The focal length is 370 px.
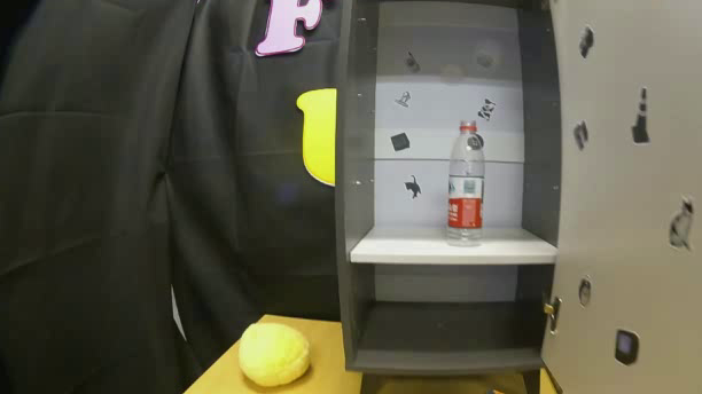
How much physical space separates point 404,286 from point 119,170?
0.97m

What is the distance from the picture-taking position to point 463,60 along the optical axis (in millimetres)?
758

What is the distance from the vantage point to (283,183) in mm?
1063

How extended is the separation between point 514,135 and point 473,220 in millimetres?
307

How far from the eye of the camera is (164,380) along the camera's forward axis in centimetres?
105.7

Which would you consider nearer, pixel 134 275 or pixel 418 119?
pixel 418 119

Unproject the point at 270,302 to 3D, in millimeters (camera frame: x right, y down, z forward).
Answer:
(-269, 378, 1112)

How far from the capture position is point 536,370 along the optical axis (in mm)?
541

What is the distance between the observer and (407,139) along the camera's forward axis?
800 mm

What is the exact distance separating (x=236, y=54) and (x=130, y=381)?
1.28 meters

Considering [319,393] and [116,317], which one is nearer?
[319,393]

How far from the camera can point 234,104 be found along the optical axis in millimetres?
1092

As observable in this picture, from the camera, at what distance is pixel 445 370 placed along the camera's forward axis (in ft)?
1.68

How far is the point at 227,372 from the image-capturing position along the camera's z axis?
2.339 ft

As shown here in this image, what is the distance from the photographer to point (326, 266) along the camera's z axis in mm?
1041

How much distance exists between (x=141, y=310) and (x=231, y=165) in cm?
64.1

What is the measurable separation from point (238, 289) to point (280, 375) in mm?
550

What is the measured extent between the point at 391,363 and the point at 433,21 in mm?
835

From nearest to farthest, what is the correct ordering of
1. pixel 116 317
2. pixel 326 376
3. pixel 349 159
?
pixel 349 159 → pixel 326 376 → pixel 116 317

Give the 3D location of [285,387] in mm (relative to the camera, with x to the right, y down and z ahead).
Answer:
(-154, 444, 661)

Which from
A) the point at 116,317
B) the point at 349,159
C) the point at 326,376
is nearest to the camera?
the point at 349,159

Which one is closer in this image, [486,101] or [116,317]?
[486,101]

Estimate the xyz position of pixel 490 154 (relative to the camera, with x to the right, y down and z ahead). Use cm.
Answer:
(30.2, -11.2, 75.7)
